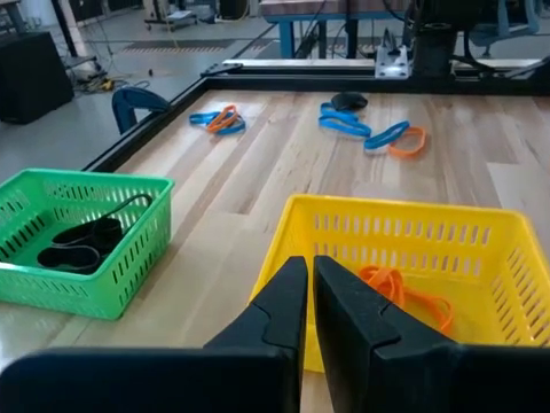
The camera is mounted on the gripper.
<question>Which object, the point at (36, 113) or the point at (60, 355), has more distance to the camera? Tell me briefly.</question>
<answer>The point at (36, 113) is the more distant one.</answer>
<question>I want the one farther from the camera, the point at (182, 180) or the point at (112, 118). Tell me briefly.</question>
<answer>The point at (112, 118) is the farther one.</answer>
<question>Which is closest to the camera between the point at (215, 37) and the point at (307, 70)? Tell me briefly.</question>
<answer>The point at (307, 70) is closest.</answer>
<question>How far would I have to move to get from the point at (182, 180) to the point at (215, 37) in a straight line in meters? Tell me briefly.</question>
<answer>Roughly 5.01 meters in a straight line.</answer>
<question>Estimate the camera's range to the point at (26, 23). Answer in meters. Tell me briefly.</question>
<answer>I'd estimate 3.36 meters.</answer>
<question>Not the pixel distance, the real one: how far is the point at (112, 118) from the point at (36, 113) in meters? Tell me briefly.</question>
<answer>About 0.74 meters apart.</answer>
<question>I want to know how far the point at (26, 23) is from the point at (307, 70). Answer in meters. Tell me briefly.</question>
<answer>That's roughly 3.84 meters.</answer>
